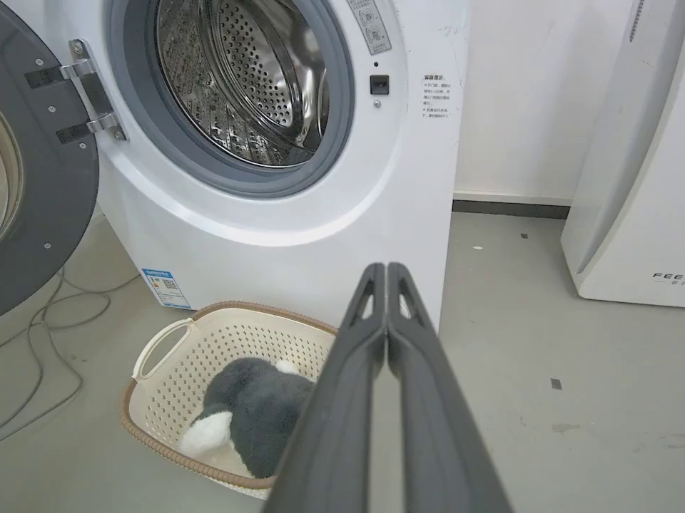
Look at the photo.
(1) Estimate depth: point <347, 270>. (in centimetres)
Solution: Roughly 59.4 centimetres from the viewpoint.
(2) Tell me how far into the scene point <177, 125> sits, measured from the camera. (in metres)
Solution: It's 0.585 metres away.
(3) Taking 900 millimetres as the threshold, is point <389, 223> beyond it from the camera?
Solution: no
